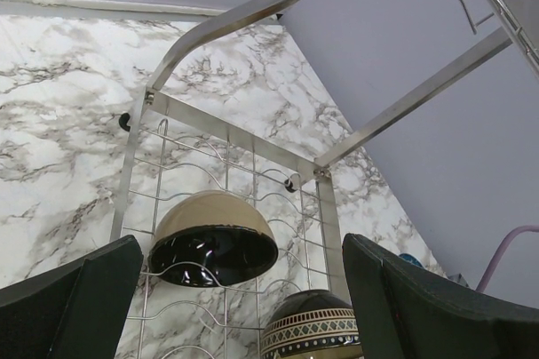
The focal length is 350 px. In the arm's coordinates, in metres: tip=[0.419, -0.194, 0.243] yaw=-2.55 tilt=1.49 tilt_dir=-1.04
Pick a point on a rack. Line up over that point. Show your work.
Rack: at (238, 163)
Where the gripper would land: (93, 337)
Error right in the picture ≈ 0.138 m
Error up in the picture ≈ 0.258 m
Picture right, in the arm's axes = (cos(yaw), sin(yaw)) = (cos(-2.55), sin(-2.55)) = (-0.830, -0.558)
Picture up, in the arm's axes = (-sin(yaw), cos(yaw)) = (0.558, -0.830)
Move = error right × picture right + error up × picture up = 0.138 × (-0.830, -0.558) + 0.258 × (0.558, -0.830) = (0.029, -0.291) m
New position = tip + move = (0.419, -0.194) + (0.029, -0.291) = (0.448, -0.485) m
Distance to move = √(0.029² + (-0.291)²) = 0.292 m
Lined up before the move (within 0.02 m)? 0.292 ≥ 0.02, so no
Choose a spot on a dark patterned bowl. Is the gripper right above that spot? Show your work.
Dark patterned bowl: at (311, 331)
Where the gripper would land: (93, 337)
Error right in the picture ≈ 0.144 m
Error up in the picture ≈ 0.003 m
Picture right, in the arm's axes = (cos(yaw), sin(yaw)) = (cos(-2.55), sin(-2.55)) = (-0.830, -0.558)
Picture up, in the arm's axes = (-sin(yaw), cos(yaw)) = (0.558, -0.830)
Move = error right × picture right + error up × picture up = 0.144 × (-0.830, -0.558) + 0.003 × (0.558, -0.830) = (-0.118, -0.083) m
New position = tip + move = (0.419, -0.194) + (-0.118, -0.083) = (0.301, -0.277) m
Distance to move = √((-0.118)² + (-0.083)²) = 0.144 m
Lined up (within 0.02 m)? 0.144 ≥ 0.02, so no
